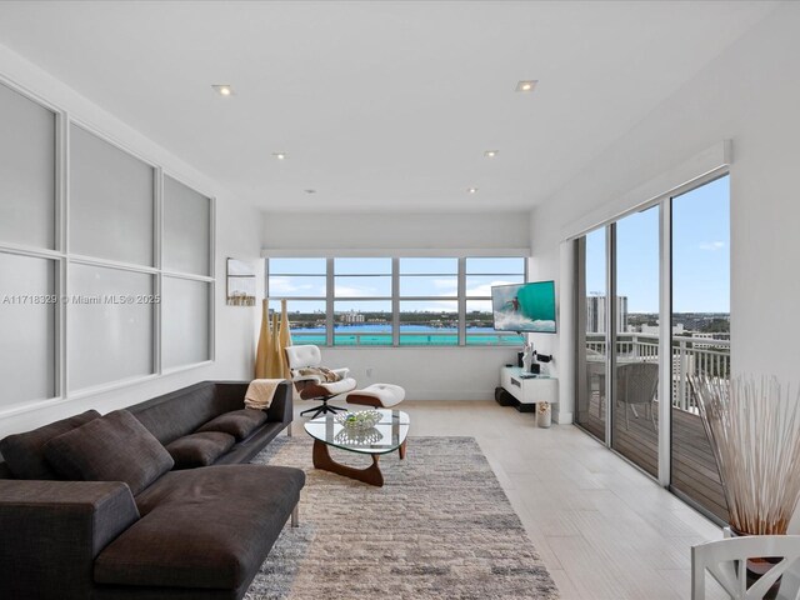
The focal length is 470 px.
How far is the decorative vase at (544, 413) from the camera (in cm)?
526.2
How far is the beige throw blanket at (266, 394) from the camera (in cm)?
418.0
